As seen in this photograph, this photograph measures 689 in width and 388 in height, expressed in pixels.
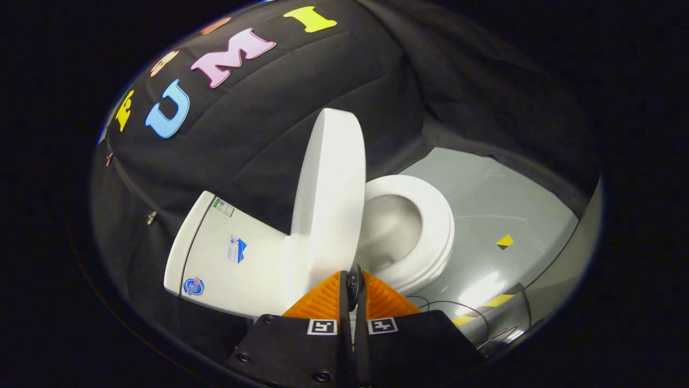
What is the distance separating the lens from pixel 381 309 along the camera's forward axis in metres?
0.083

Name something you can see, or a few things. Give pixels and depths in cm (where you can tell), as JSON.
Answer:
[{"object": "tank", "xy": [231, 264], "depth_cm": 31.5}, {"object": "yellow tape strip", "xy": [498, 300]}, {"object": "small yellow marker", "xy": [504, 241]}, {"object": "bowl", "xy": [387, 226]}, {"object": "seat ring", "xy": [430, 226]}]

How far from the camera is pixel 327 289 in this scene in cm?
11.0

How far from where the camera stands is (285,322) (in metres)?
0.063

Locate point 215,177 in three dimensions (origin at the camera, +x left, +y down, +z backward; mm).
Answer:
(646, -131, -669)

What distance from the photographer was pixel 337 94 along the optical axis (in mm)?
639

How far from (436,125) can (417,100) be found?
227 millimetres

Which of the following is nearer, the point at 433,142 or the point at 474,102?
the point at 474,102

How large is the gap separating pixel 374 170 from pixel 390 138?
22.3cm

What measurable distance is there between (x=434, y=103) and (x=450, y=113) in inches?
4.35

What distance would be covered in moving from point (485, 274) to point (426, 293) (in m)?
0.245

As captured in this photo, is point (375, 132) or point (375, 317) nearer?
point (375, 317)

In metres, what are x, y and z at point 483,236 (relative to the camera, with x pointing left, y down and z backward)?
(-0.533, 0.162, -0.535)

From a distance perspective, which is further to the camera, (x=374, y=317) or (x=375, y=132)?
(x=375, y=132)

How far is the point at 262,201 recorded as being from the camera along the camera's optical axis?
86.0 cm

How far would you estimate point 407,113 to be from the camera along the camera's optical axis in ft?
2.644

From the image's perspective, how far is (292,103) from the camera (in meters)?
0.603

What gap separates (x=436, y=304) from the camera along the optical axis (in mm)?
480
